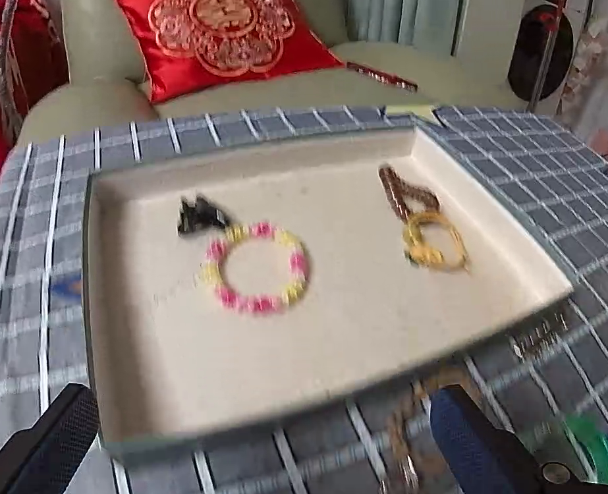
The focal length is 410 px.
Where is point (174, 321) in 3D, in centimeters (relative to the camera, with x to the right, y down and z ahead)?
(-7.2, 4.2, 21.8)

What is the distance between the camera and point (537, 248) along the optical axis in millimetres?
259

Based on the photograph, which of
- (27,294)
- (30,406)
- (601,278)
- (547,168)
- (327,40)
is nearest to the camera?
(30,406)

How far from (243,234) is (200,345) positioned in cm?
8.7

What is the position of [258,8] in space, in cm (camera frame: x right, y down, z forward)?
(-8.8, -52.8, 78.2)

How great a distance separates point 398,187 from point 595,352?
0.195m

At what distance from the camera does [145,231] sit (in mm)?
270

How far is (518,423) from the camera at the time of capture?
19.0cm

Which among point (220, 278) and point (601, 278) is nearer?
point (220, 278)

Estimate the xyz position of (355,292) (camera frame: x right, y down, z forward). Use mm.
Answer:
(32, 27, 246)

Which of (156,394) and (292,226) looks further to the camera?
(292,226)

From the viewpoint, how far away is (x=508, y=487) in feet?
0.208

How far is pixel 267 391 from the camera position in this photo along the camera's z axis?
0.634 feet

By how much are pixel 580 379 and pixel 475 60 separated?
3.640 ft

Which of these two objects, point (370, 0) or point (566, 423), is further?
point (370, 0)

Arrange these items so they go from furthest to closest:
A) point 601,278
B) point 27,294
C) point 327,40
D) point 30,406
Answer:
1. point 327,40
2. point 601,278
3. point 27,294
4. point 30,406

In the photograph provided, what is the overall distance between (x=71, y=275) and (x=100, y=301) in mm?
50

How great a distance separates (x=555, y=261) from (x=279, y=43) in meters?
0.728

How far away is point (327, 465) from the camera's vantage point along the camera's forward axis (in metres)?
0.170

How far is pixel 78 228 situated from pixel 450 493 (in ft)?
0.984

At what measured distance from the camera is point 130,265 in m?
0.245

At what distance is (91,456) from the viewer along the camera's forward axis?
15.8 centimetres

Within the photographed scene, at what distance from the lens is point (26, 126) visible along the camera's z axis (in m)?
0.511
